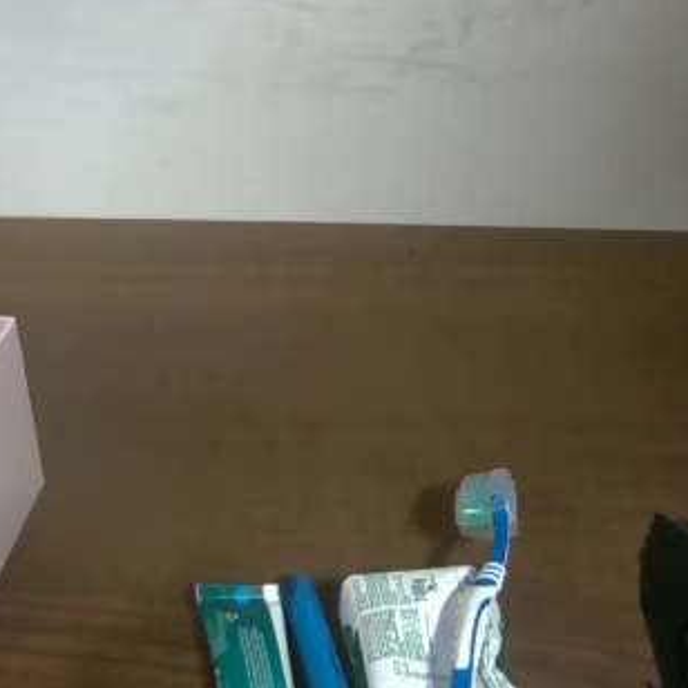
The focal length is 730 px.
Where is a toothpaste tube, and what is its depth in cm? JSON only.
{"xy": [240, 608], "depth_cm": 27.6}
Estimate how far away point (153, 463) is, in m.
0.362
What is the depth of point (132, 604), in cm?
28.9
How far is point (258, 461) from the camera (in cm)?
36.4
